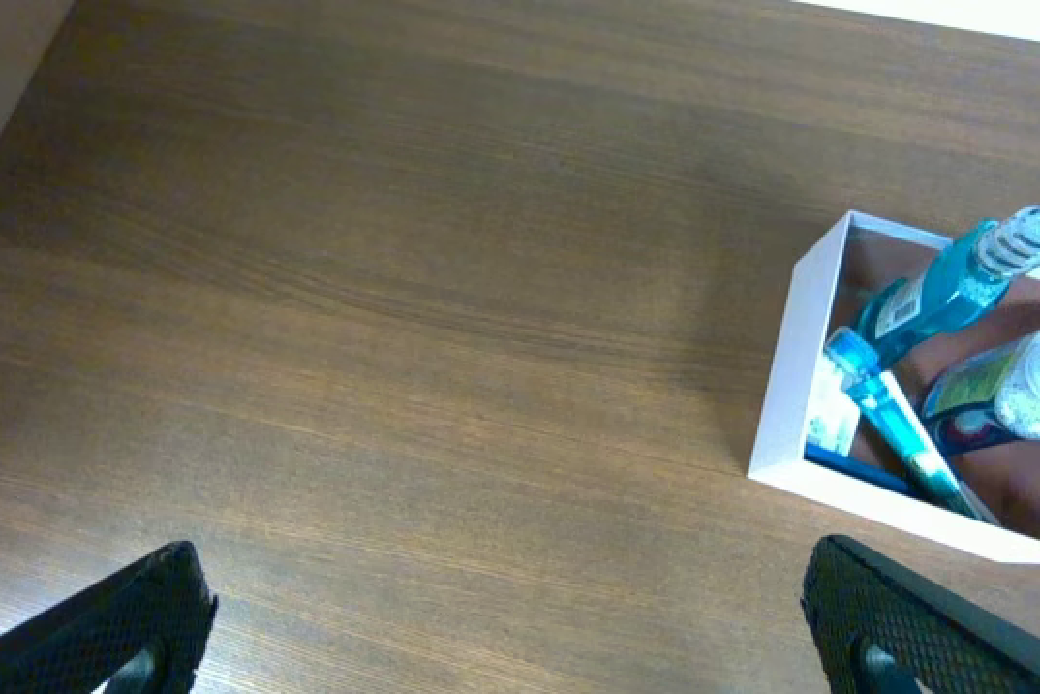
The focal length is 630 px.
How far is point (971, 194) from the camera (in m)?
0.557
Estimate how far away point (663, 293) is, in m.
0.528
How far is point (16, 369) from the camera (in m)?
0.509
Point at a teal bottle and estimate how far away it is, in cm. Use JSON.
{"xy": [932, 303], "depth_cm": 40.8}
